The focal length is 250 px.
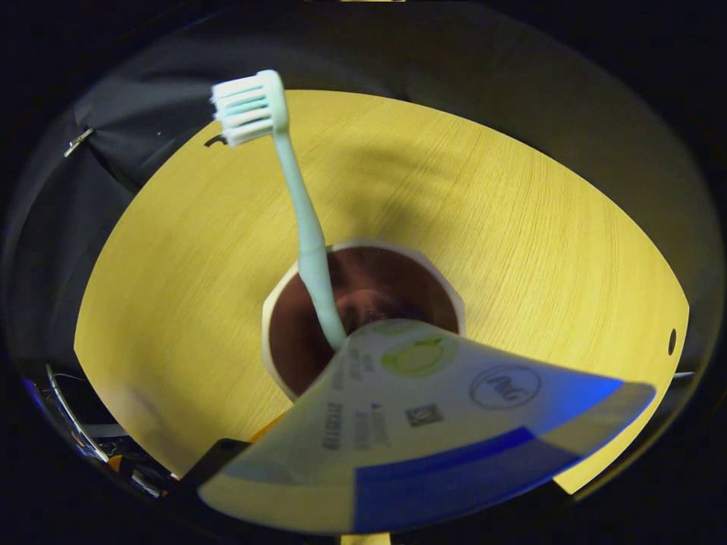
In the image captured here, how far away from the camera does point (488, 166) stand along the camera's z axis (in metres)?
0.228

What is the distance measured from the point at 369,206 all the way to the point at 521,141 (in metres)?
0.255

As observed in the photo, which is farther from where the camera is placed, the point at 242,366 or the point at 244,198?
the point at 244,198

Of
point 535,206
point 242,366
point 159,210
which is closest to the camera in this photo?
point 242,366

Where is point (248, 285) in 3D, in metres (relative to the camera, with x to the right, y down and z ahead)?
(-0.104, 0.013, 0.206)

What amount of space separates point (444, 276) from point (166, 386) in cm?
32.4

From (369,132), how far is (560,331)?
0.325 metres

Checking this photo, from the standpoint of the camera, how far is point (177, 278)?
21.9 centimetres

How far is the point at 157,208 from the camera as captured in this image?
0.259 meters

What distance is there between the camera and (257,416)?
6.53 inches

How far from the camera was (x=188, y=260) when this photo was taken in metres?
0.223

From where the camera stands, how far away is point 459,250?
0.199 m

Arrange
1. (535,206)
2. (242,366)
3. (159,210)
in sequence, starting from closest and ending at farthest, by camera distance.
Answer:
(242,366)
(535,206)
(159,210)

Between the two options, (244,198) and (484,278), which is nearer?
(484,278)

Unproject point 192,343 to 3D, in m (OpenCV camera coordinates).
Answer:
(-0.172, 0.080, 0.193)

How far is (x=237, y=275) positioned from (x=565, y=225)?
351mm

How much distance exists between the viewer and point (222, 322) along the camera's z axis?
0.646ft

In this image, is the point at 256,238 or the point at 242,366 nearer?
the point at 242,366

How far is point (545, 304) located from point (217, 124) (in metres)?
0.570

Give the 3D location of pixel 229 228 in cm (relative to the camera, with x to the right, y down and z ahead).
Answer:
(-14.2, -5.4, 22.8)

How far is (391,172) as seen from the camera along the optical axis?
0.762 feet

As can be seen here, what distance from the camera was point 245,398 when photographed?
6.77 inches

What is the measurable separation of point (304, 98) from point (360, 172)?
0.245 m
